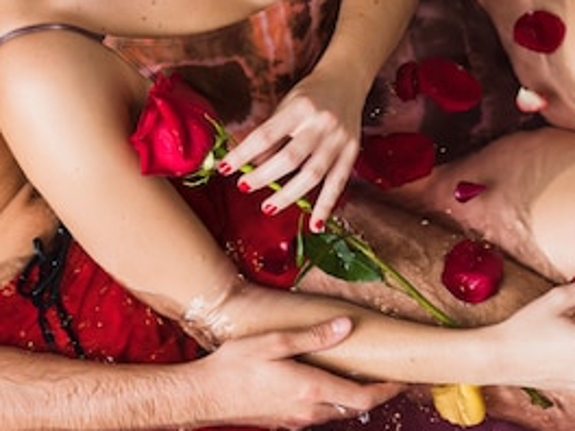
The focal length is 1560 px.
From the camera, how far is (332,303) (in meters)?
1.51

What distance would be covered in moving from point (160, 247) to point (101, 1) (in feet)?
0.77

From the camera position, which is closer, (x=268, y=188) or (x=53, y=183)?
(x=53, y=183)

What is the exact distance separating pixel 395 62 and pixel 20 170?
0.42m

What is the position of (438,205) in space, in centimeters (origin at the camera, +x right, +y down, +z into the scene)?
(16, -1, 165)

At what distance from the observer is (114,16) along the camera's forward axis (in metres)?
1.44

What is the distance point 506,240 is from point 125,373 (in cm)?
41

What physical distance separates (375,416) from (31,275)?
387 millimetres

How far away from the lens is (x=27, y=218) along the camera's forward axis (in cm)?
152

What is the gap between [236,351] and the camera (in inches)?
57.4

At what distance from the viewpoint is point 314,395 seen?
4.77 feet

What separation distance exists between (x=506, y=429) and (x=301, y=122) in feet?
1.50

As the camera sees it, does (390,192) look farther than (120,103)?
Yes

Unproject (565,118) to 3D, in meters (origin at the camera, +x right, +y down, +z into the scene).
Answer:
(0.29, -0.10, 1.66)

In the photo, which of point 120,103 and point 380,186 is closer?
point 120,103

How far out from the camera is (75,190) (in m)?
1.34

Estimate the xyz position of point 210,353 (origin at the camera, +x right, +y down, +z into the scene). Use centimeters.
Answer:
(-8, 14, 153)

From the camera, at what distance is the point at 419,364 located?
1.48m

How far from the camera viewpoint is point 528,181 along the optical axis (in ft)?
5.25

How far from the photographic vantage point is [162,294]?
1451 mm

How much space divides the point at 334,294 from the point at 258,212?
0.11 metres
